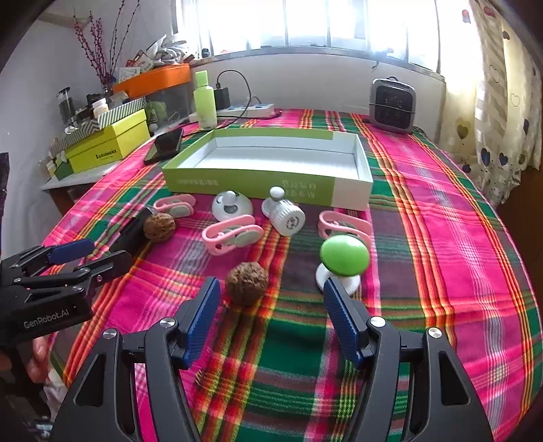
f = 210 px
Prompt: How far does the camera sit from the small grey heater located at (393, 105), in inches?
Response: About 14.5 in

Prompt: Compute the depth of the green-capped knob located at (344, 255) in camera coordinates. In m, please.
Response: About 0.125 m

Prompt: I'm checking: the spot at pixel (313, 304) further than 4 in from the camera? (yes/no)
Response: Yes

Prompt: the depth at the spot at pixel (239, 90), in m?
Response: About 0.635 m

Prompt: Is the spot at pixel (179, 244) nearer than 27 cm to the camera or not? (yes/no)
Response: Yes

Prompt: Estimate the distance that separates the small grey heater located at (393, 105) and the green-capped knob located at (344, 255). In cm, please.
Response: About 46.3 cm

